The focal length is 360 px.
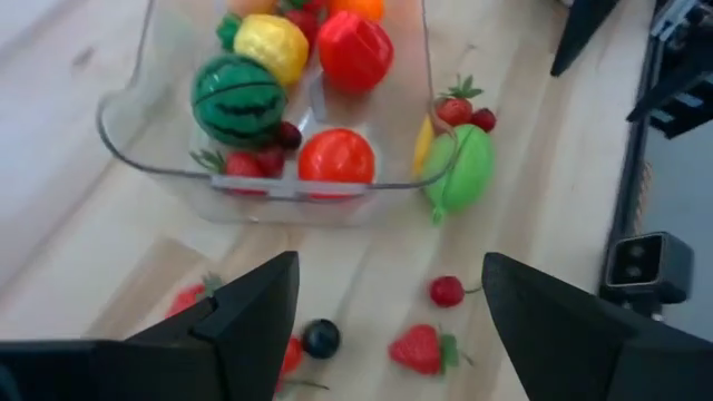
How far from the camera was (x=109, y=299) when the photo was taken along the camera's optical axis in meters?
0.226

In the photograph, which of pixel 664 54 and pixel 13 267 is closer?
pixel 13 267

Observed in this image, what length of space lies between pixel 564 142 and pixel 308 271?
10.62 inches

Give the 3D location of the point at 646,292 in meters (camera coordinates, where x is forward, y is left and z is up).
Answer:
(0.258, -0.208, -0.064)

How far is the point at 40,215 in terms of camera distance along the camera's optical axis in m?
0.232

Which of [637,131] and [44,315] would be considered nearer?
[44,315]

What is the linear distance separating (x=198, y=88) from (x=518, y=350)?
8.89 inches

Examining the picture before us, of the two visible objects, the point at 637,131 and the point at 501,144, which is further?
the point at 637,131

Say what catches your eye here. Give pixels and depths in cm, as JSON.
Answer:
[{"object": "striped melon", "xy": [237, 100], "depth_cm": 22.4}, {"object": "yellow fruit", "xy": [271, 47], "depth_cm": 25.6}]

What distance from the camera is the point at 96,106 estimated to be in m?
0.263

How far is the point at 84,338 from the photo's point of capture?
22.0 cm

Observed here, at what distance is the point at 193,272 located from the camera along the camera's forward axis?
0.788 feet

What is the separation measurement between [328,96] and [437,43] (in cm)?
12.9

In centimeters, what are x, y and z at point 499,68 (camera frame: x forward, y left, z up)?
(35.5, -13.9, 13.4)

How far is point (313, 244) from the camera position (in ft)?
0.860

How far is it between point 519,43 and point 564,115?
0.290ft

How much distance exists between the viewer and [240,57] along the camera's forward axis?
0.233m

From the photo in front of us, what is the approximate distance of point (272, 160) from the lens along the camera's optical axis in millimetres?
256
